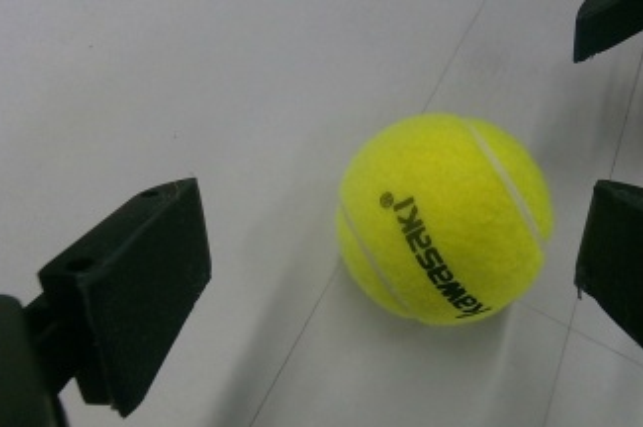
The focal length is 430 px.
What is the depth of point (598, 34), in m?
0.163
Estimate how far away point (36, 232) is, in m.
0.148
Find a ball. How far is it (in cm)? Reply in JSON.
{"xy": [442, 232], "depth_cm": 10.8}
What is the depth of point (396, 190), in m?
0.111
